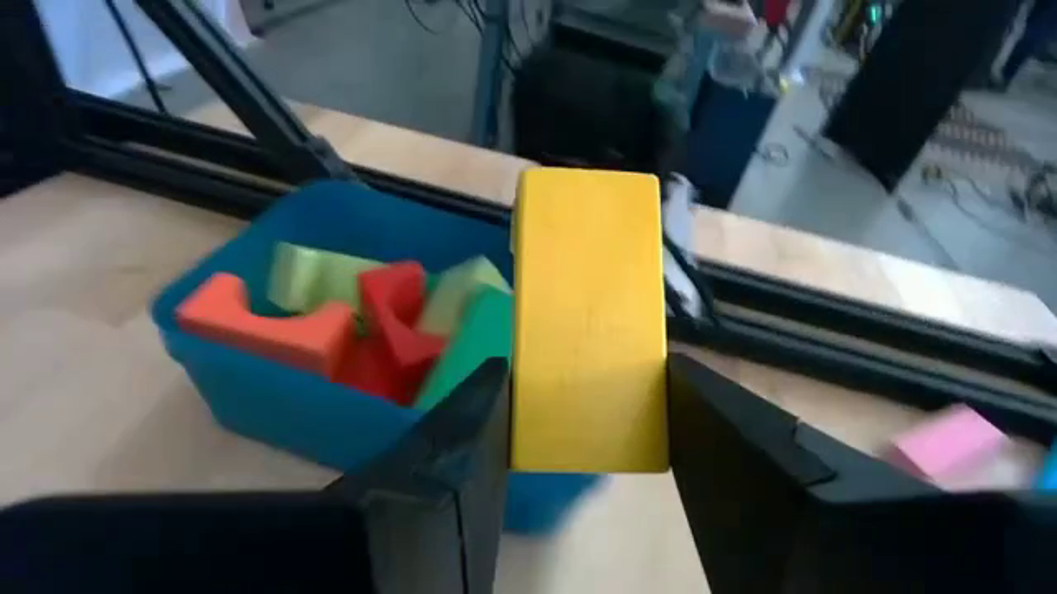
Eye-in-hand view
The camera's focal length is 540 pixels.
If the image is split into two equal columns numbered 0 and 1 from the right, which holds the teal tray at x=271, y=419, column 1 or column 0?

Column 1

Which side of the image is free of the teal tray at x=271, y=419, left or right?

Right

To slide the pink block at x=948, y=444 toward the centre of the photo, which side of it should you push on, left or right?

Right

